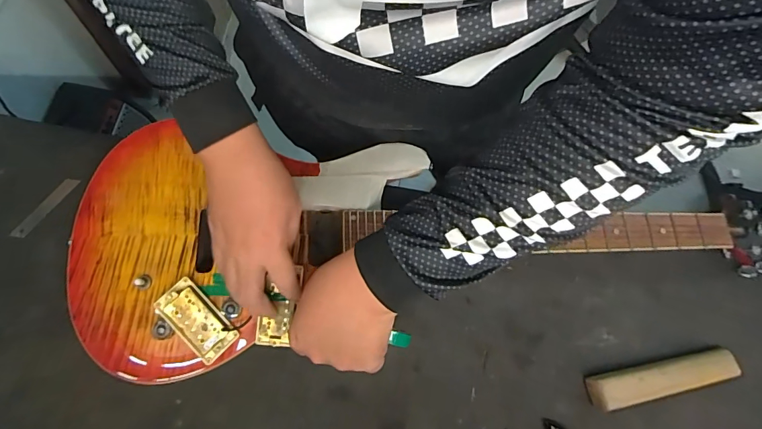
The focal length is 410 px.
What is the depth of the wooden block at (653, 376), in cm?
49.0
